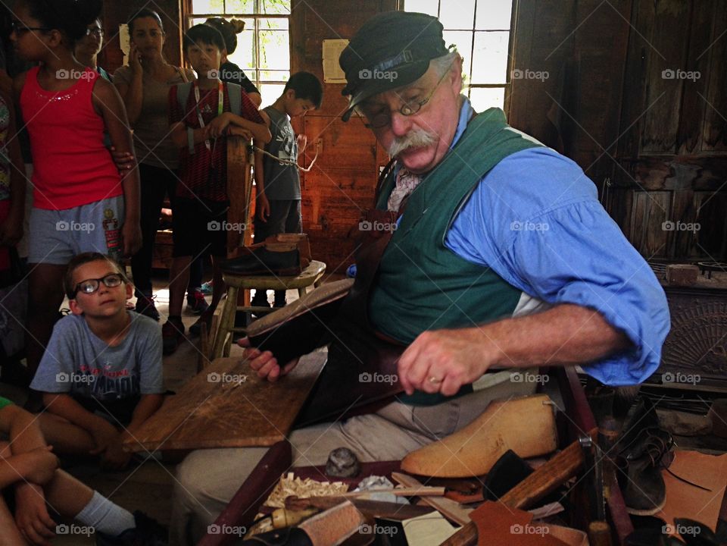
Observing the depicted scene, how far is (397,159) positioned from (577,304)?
76cm

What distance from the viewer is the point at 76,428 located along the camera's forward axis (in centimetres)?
264

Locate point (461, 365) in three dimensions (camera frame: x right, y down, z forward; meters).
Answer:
(0.17, 0.16, 1.07)

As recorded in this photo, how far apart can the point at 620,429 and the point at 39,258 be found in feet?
8.97

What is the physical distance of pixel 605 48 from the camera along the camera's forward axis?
6.36m

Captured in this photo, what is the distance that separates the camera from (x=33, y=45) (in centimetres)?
272

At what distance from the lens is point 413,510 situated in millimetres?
1266

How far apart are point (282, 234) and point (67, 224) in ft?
3.70

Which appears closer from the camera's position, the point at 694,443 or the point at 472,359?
the point at 472,359

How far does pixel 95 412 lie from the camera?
2.80 metres

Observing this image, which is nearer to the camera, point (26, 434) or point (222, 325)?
point (26, 434)

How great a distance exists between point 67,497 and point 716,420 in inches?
123

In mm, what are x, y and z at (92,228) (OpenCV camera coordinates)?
(-1306, -214, 2955)

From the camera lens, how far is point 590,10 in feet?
20.7

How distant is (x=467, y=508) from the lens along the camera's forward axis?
4.19 ft

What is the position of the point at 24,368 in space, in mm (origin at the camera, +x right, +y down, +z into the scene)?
(-2006, 567, 3625)

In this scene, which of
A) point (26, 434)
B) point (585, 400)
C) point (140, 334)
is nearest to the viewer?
point (585, 400)

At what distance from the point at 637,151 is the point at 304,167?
3.54 m

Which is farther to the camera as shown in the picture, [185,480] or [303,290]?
[303,290]

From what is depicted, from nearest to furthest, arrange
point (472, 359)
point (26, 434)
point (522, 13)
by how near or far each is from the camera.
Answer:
point (472, 359) < point (26, 434) < point (522, 13)

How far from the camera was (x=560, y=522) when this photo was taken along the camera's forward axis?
1204mm

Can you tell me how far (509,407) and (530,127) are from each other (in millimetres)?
5671

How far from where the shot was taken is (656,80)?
17.0ft
